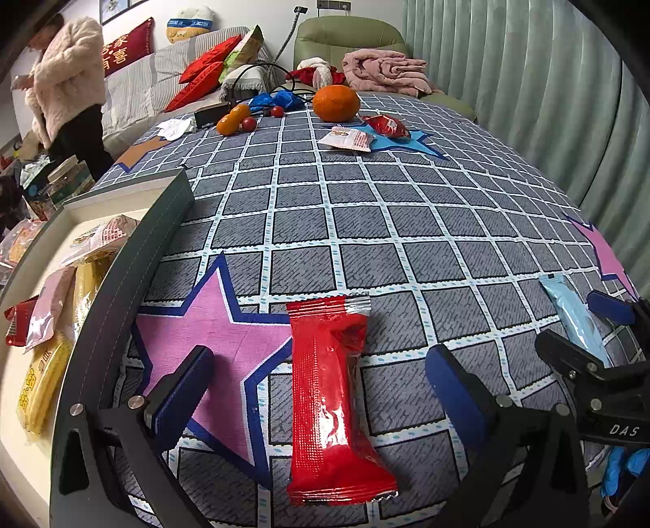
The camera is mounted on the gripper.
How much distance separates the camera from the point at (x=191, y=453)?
7.7 cm
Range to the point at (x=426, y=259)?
14.8 cm
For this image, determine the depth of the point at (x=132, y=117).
112.3 cm
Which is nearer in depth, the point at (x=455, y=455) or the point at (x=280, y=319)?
The point at (x=455, y=455)
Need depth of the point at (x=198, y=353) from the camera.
9.3 cm
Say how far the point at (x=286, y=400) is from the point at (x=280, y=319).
4.1 cm
